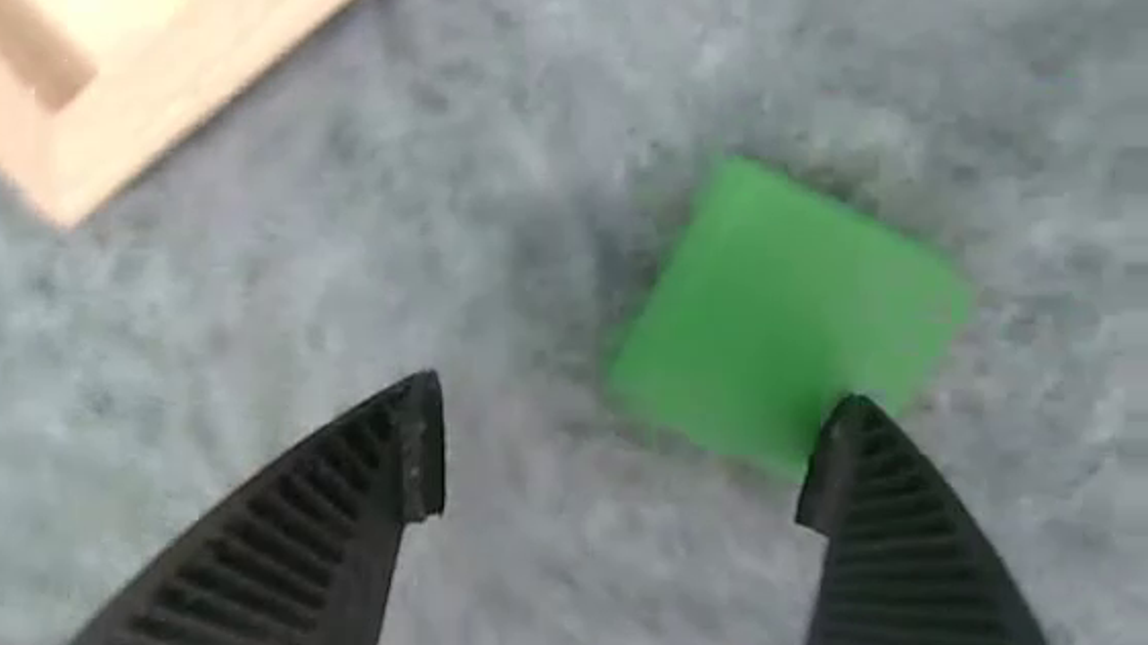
### check: width of the green square < 0.06 metres?
(A) Yes
(B) No
(A) Yes

